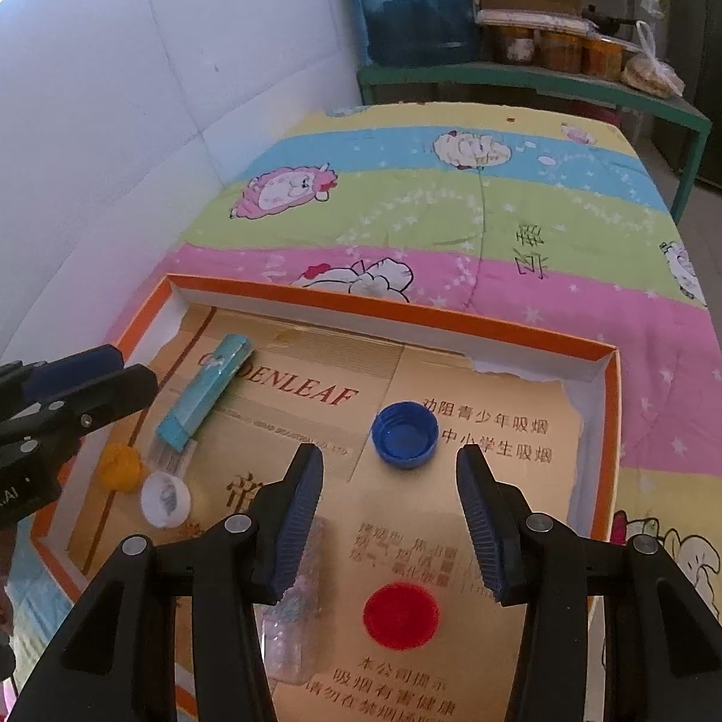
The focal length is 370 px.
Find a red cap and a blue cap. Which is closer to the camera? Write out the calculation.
Red cap: at (401, 614), depth ≈ 12.1 cm
Blue cap: at (405, 433), depth ≈ 17.0 cm
Compare the depths: 12.1 < 17.0
Closer to the camera: red cap
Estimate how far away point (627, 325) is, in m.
0.199
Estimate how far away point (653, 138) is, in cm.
137.0
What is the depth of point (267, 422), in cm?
18.8
